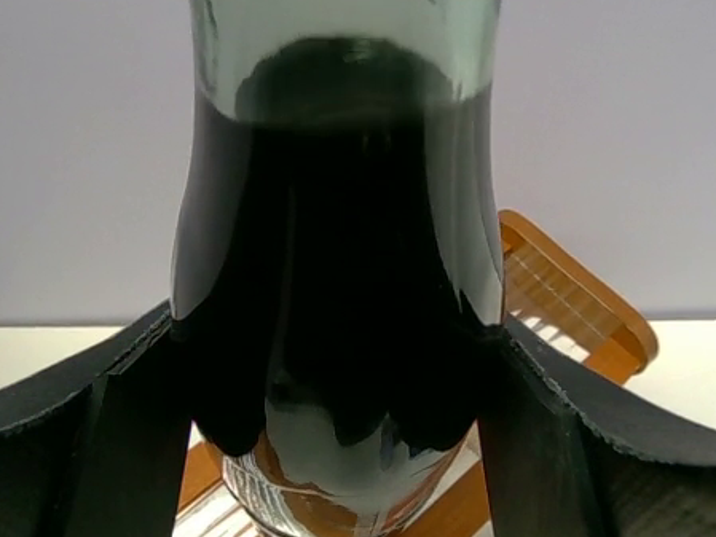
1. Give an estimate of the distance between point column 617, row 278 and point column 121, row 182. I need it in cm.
Approximately 43.8 centimetres
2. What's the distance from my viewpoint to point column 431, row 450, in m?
Approximately 0.112 metres
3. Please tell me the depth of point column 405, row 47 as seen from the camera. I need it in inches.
Approximately 2.7 inches
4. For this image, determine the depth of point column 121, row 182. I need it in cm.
Approximately 45.3 centimetres
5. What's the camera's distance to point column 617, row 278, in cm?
Approximately 57.8 centimetres
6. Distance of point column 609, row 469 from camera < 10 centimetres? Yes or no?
Yes
